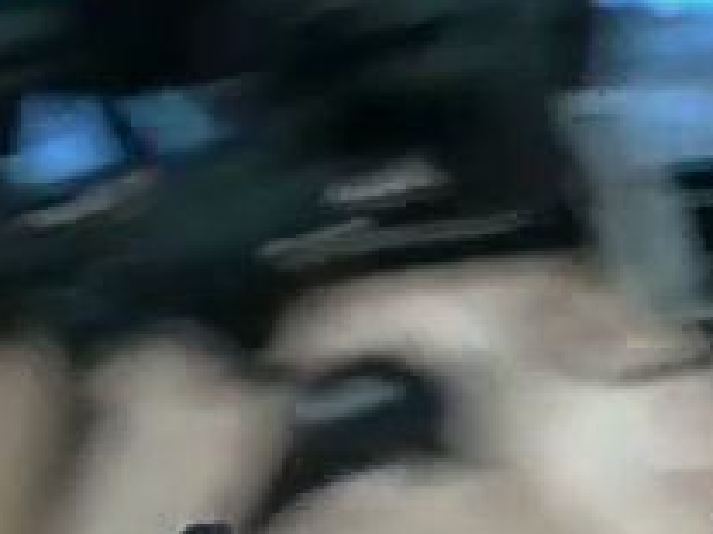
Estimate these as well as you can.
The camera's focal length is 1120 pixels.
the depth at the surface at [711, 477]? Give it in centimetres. 50.5 centimetres
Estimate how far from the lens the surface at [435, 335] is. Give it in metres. 0.606 metres
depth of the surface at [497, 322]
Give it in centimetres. 62.4 centimetres
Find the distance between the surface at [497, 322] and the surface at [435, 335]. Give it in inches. 1.6 inches
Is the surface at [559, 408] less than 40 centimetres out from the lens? Nope
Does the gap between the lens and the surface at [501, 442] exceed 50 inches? Nope
